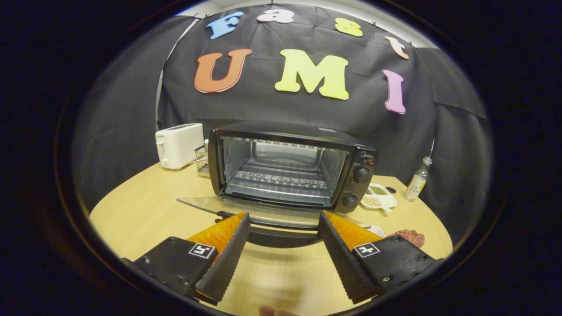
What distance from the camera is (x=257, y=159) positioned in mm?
481

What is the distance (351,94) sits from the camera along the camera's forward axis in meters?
0.546

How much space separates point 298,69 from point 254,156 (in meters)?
0.501

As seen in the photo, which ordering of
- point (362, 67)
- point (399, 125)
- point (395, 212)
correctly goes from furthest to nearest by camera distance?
point (399, 125)
point (362, 67)
point (395, 212)

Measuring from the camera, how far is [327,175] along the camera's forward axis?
1.198 feet

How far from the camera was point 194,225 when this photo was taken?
0.735 ft

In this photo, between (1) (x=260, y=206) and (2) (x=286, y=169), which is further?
(2) (x=286, y=169)

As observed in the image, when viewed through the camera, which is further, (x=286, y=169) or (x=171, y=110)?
(x=171, y=110)

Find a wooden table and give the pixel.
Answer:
[145,215]

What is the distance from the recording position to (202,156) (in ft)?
1.744

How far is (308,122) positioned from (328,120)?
0.097 meters

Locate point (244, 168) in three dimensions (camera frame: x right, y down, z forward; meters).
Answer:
(-0.120, 0.027, 0.406)

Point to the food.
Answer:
(410, 237)

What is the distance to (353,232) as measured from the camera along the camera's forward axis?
0.092 m

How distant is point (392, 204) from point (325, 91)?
59.1 centimetres

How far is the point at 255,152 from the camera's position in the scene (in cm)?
48.6

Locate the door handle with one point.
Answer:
(281,235)

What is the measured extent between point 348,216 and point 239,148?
35.2cm

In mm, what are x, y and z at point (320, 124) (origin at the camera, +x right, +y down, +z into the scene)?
(161, -186, 607)

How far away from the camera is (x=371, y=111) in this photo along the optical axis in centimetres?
56.2
